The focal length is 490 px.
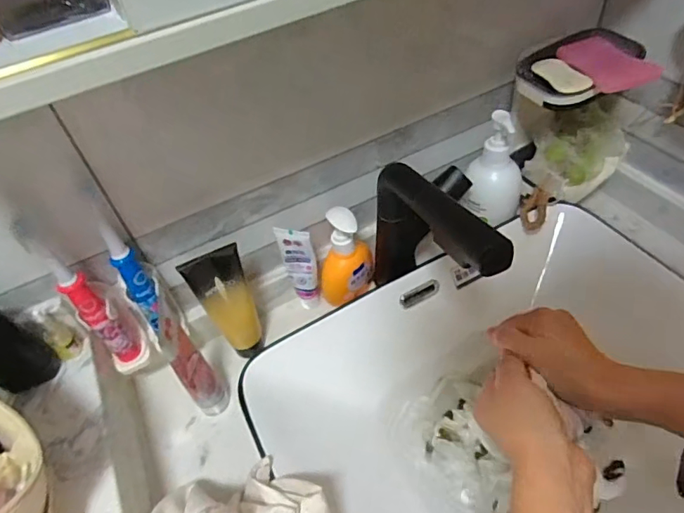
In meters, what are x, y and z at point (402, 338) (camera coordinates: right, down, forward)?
(0.070, 0.095, 0.565)

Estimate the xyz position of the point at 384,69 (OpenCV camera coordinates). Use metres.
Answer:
(0.041, -0.181, 0.472)

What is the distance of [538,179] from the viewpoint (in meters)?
0.573

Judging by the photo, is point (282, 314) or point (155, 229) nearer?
point (155, 229)

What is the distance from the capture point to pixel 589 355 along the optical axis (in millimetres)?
367

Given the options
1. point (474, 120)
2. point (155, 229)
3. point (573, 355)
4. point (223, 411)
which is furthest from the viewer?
point (474, 120)

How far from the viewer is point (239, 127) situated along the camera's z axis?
44.5cm

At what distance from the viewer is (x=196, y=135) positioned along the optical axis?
0.427 meters

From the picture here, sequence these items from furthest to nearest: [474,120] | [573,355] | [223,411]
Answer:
1. [474,120]
2. [223,411]
3. [573,355]

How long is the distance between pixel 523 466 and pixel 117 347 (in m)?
0.382

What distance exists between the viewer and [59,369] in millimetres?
462

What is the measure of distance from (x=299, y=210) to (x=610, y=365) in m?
0.335

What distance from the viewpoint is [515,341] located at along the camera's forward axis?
1.268 ft

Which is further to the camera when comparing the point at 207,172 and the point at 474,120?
the point at 474,120

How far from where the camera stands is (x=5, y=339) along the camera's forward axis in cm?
41.6

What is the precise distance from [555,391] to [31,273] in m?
0.450

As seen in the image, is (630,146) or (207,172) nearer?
(207,172)

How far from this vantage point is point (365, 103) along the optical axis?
496 millimetres

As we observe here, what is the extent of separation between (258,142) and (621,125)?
1.439 ft

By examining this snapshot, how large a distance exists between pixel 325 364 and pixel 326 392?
2.9cm

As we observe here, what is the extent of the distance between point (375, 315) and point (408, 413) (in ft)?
0.372

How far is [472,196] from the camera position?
22.84 inches

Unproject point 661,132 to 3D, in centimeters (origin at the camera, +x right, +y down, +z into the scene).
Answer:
(37.3, -14.5, 56.7)
